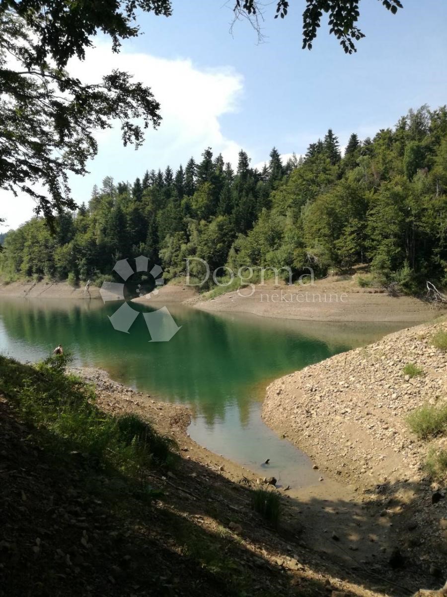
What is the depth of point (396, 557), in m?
6.754
